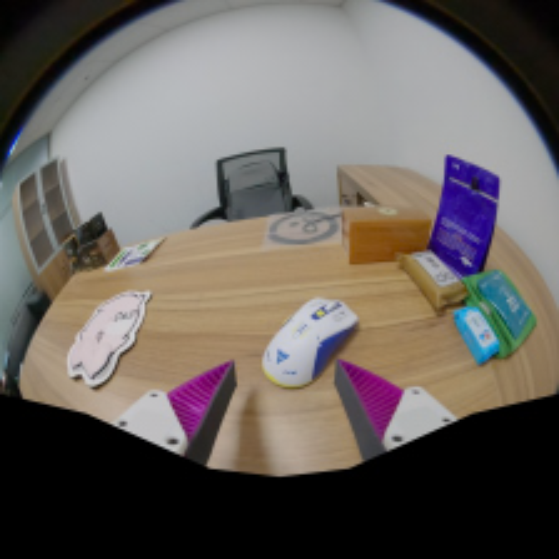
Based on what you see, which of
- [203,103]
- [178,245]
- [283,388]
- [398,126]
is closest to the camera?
[283,388]

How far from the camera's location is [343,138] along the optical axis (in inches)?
49.78

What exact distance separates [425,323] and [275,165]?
114.9cm

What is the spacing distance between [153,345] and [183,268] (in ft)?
0.66

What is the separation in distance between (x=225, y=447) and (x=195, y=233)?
0.55m

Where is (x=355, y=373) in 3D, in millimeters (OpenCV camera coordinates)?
(50, 62, 128)

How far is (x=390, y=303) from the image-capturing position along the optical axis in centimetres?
26.8

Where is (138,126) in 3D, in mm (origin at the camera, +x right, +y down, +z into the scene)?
(-1229, -1328, 1197)

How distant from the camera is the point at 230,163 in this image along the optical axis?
3.749 ft

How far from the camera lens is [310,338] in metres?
0.21

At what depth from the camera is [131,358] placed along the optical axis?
25.0cm

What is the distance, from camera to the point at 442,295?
22.1 cm

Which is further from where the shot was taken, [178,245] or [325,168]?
[325,168]

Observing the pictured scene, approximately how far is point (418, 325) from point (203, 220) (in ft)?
3.69

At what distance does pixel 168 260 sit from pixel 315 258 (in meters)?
0.34

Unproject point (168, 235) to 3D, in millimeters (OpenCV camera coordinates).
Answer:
(-349, -135, 612)

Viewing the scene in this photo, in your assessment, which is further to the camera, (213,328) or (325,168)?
(325,168)

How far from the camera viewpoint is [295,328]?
8.67 inches

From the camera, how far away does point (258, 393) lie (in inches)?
7.90

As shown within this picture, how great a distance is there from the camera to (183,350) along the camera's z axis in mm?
256

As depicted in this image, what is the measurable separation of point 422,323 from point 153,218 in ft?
6.96

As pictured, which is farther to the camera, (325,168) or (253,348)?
(325,168)

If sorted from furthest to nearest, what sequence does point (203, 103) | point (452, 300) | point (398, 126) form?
point (203, 103) → point (398, 126) → point (452, 300)
